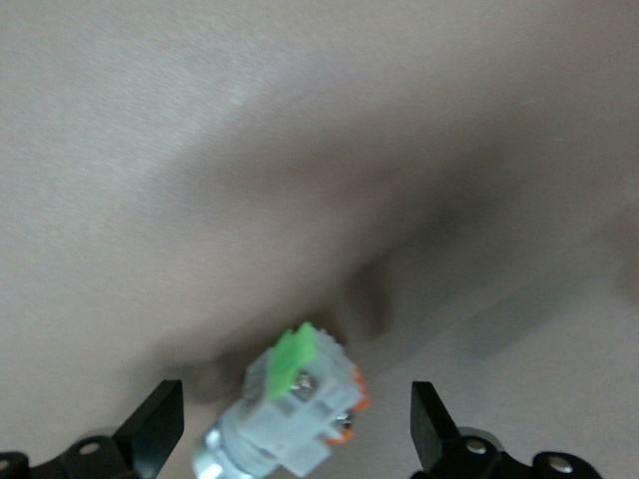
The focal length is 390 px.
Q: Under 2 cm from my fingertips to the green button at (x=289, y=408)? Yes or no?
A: No.
